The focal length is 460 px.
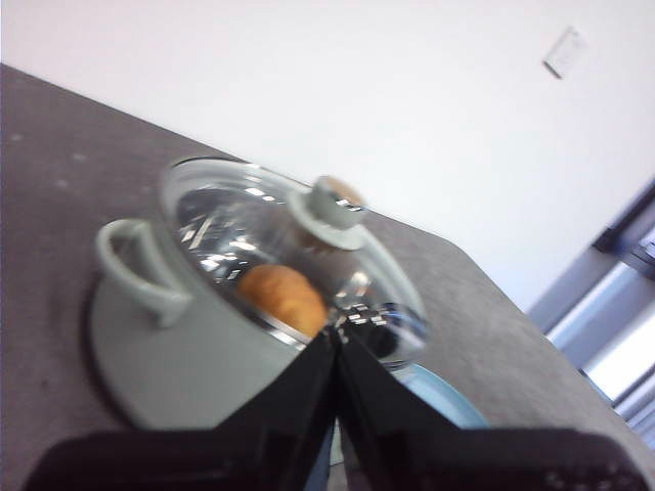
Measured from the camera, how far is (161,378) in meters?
0.28

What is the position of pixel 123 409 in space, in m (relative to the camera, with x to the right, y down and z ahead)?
(-0.140, 0.108, 0.309)

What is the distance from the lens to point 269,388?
93 millimetres

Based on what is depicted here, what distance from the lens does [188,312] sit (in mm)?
268

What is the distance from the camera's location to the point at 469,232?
1.24 meters

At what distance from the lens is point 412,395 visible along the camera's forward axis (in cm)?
9.1

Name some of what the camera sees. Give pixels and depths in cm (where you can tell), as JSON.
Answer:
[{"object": "potato", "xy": [284, 293], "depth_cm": 36.8}, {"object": "glass lid", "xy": [268, 247]}]

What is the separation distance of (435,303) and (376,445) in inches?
30.74

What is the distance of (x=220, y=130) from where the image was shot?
83.6 centimetres

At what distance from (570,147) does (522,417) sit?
74.7 cm

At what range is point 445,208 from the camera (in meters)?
1.15

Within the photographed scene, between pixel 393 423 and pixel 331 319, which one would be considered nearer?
pixel 393 423

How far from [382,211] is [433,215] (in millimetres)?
148

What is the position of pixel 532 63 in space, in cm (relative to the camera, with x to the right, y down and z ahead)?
(40.6, -37.5, 96.0)

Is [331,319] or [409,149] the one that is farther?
[409,149]

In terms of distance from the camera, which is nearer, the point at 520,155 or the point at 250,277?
the point at 250,277

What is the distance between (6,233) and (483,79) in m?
0.86

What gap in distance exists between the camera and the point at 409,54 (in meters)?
0.86
